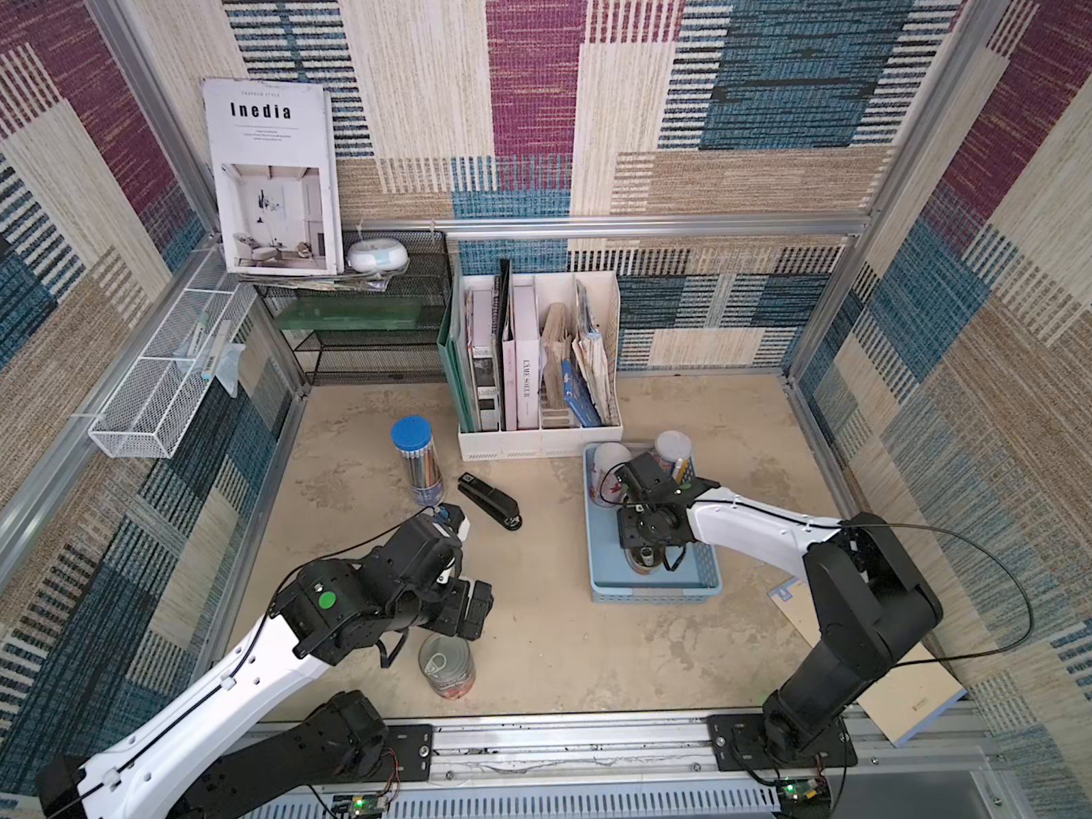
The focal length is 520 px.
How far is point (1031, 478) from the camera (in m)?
0.683
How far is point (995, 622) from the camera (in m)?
0.744
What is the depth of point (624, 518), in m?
0.856
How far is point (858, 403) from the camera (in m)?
1.047
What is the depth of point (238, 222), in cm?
80.2
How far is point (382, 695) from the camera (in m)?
0.806
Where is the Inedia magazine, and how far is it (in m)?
(280, 209), 0.798 m
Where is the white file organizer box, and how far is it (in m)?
(541, 356), 0.957 m
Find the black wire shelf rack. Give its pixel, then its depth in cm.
(373, 328), 94.2 cm
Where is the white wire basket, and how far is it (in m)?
(177, 369), 0.766 m
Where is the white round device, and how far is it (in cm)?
(371, 254), 87.4 cm
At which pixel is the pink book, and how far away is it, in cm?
(523, 392), 101.3 cm
